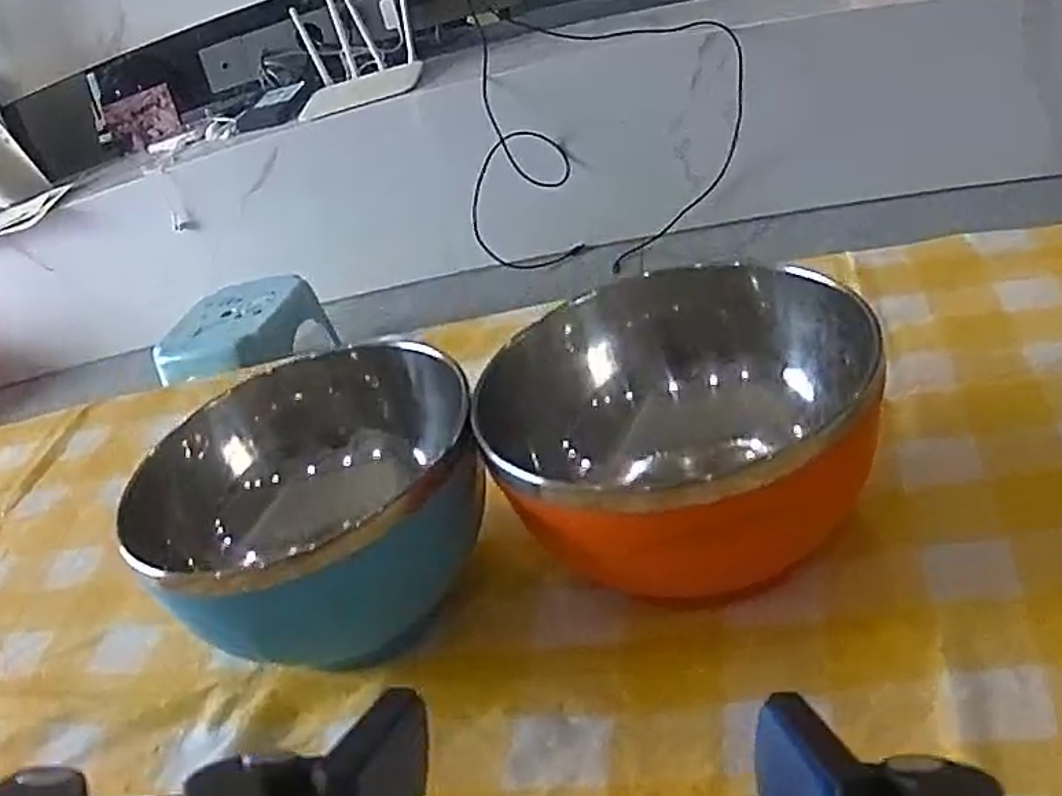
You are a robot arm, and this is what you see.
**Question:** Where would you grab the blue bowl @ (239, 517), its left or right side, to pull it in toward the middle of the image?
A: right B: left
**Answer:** A

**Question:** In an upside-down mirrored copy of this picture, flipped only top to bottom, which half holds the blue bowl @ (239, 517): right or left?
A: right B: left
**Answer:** B

